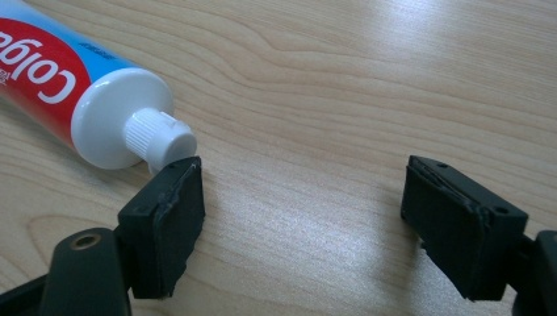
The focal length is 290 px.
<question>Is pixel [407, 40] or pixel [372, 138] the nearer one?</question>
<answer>pixel [372, 138]</answer>
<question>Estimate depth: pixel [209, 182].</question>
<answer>4.5 in</answer>
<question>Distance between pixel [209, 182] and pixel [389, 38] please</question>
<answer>4.8 in</answer>
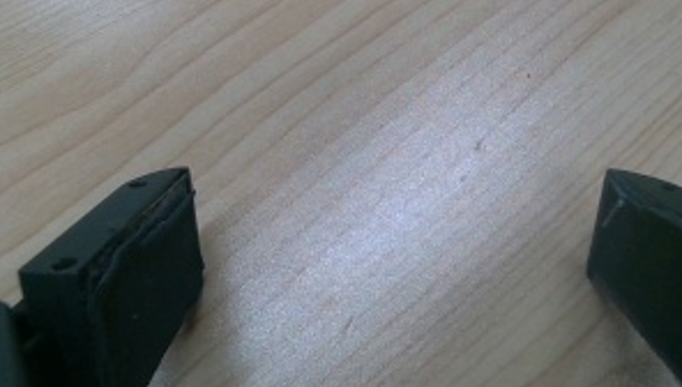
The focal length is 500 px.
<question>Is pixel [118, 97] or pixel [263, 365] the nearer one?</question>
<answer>pixel [263, 365]</answer>
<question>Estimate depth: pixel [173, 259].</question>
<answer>2.9 in</answer>
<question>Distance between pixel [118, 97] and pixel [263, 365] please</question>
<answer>2.9 in</answer>
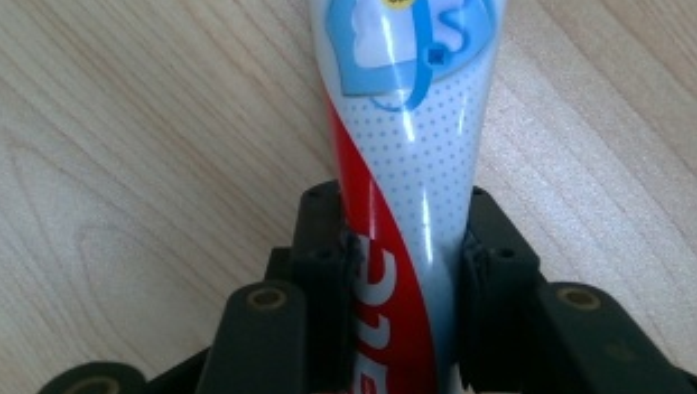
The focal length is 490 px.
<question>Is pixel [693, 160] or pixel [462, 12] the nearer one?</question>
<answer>pixel [462, 12]</answer>
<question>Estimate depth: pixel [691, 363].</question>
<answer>4.8 in</answer>
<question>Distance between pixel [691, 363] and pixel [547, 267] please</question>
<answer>1.7 in</answer>
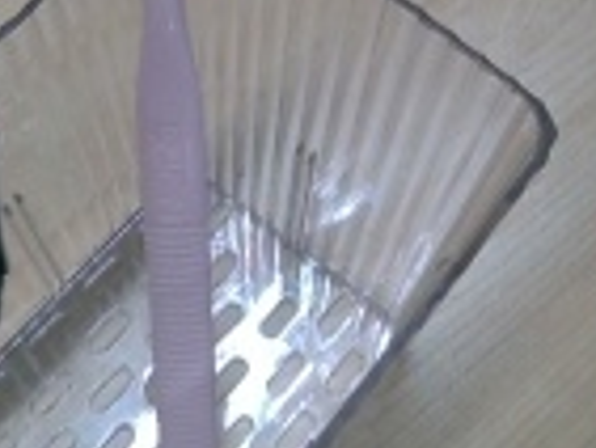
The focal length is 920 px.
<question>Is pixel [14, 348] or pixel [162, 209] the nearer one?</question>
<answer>pixel [162, 209]</answer>
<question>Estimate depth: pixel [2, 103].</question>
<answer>6.6 in</answer>
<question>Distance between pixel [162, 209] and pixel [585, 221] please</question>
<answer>5.2 in</answer>
